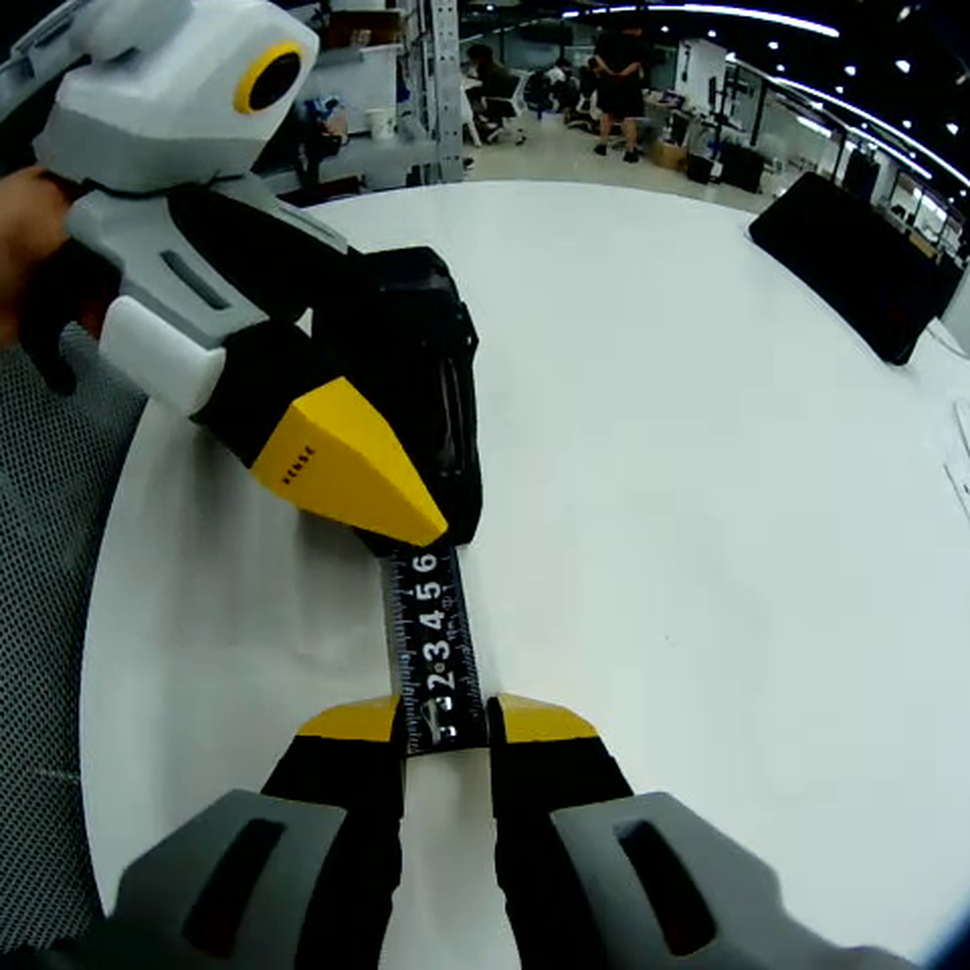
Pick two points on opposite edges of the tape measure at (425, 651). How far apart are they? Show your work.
True size: about 2.4 cm
Endpoints: (392, 657), (471, 643)
Size in the image = sqrt((471 - 392)^2 + (657 - 643)^2) = 80 px
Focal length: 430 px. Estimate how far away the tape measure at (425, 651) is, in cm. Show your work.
Distance = focal length * true size / size in the image = 430 * 2.4 / 80 = 12.9 cm
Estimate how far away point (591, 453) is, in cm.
17.4
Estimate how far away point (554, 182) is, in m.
0.385
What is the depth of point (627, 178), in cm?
240.8
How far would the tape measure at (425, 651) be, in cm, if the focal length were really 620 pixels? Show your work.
Distance = focal length * true size / size in the image = 620 * 2.4 / 80 = 18.6 cm
